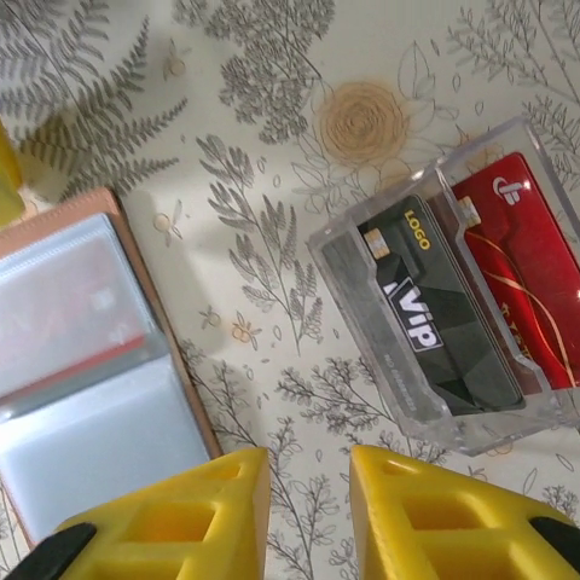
- how far left-right is the red credit card near <543, 278> relative to the hand
Use cm. Leave out the unit. Count right as positive.
= 8.3
- Is the tray near <470, 439> less than 5 cm from the gripper's fingertips? Yes or no?
= no
- my fingertips and the black credit card near <434, 319>, less than 30 cm apart? Yes or no?
= yes
- lateral delta fingertips to the holder near <48, 364>
Use cm. Leave out the unit. Use signs: + is right.
= -11.9
- After going 20 cm forward, am I still short of the holder near <48, 364>? Yes or no?
= no
